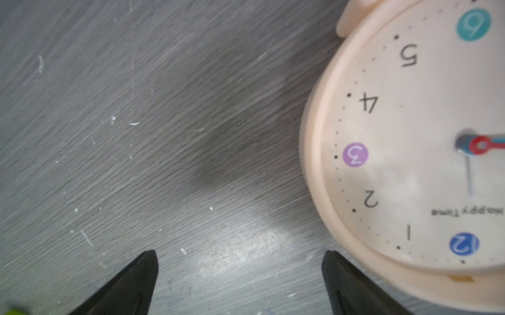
Aligning the fingers with the peach clock @ (409,136), as seen in the wrist camera, takes a vertical move of 6 cm up.
The arm's lateral step to align the jaws with the peach clock @ (409,136) is 7 cm to the right.
The forward offset of the peach clock @ (409,136) from the gripper's fingertips along the gripper's axis is 1 cm.
